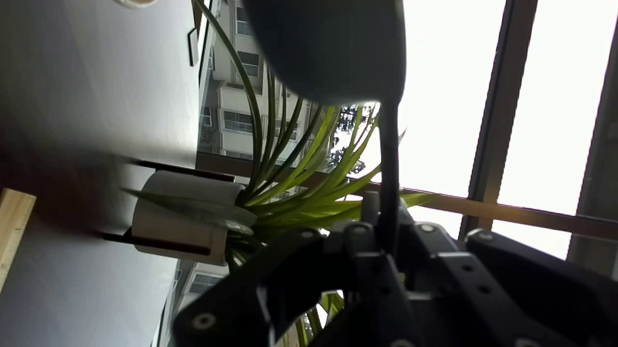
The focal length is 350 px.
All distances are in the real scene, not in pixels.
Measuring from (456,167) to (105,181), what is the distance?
3.157ft

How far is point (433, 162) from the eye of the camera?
109.0cm

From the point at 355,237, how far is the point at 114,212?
0.363 meters

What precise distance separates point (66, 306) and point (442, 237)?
366 millimetres

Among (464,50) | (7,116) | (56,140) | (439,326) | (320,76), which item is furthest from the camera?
(464,50)

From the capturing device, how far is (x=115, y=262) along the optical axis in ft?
1.371

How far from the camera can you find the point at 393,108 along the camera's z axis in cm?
11.3

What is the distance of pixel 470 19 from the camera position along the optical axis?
3.443 ft

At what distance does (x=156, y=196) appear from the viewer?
14.94 inches

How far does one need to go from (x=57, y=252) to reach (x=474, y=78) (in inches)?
42.84

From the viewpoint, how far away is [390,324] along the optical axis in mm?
74

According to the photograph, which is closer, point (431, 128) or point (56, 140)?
point (56, 140)

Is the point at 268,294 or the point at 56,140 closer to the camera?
the point at 268,294

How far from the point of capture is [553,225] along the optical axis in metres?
0.994

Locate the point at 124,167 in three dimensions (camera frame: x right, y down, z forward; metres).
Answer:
(-0.212, -0.008, 0.401)

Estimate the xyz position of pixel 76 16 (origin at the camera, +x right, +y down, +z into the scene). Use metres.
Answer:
(-0.186, -0.125, 0.279)

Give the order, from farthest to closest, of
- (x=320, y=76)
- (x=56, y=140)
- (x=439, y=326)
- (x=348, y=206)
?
(x=348, y=206), (x=56, y=140), (x=320, y=76), (x=439, y=326)

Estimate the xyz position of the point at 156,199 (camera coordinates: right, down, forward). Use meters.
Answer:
(-0.166, 0.026, 0.378)

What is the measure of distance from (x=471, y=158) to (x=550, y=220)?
26.8cm

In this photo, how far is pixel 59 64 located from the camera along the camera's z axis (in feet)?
0.891

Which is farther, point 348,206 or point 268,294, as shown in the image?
point 348,206

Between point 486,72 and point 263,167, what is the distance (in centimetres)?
92.8

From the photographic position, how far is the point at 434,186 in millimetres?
1089
